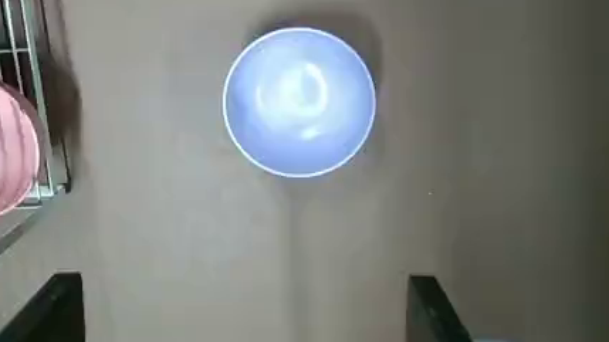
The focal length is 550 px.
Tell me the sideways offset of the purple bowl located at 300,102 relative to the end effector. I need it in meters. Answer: Right 0.023 m
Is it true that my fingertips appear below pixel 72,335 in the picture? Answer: No
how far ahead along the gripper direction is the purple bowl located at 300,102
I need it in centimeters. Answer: 37.7 cm
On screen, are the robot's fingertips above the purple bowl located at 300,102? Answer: No
